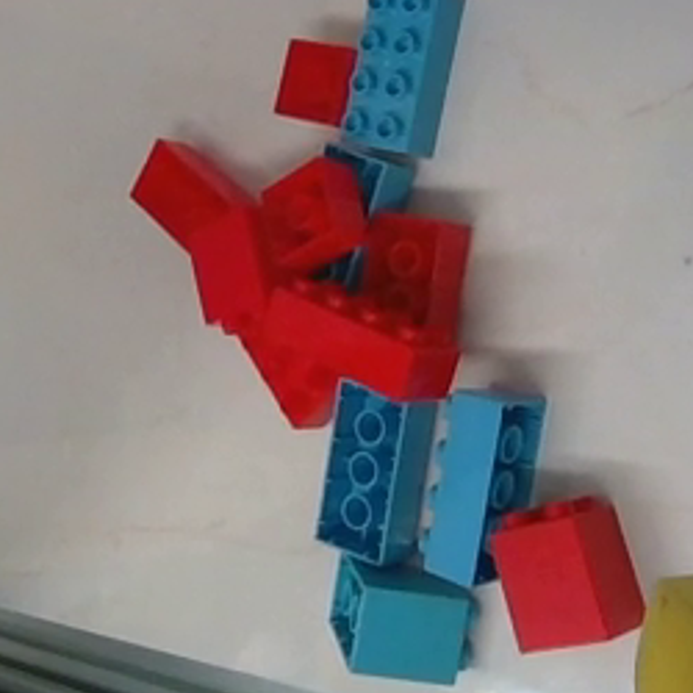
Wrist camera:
1. If the arm on the image's right takes whichever of the two is further right, which does it take, the red lego seen at 564,564 or the light blue brick seen at 392,103?
a: the red lego b: the light blue brick
a
2. From which side of the photo should a sideways-moving cover start so that the red lego seen at 564,564 stays visible longer than the light blue brick seen at 392,103, right or left?
a: left b: right
a
